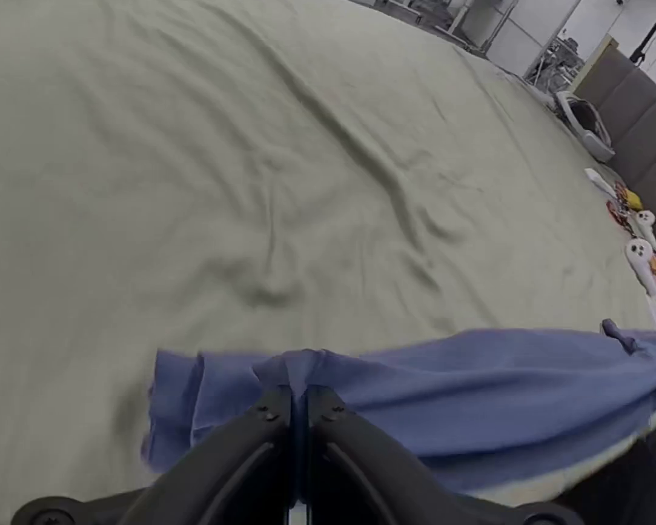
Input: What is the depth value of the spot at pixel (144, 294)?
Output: About 0.204m.
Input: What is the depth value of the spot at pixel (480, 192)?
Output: About 0.431m.
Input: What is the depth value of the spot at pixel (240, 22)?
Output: About 0.477m.
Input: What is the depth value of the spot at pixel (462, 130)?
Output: About 0.523m.
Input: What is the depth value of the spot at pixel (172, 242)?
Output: About 0.231m.
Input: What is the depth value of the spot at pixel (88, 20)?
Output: About 0.359m.
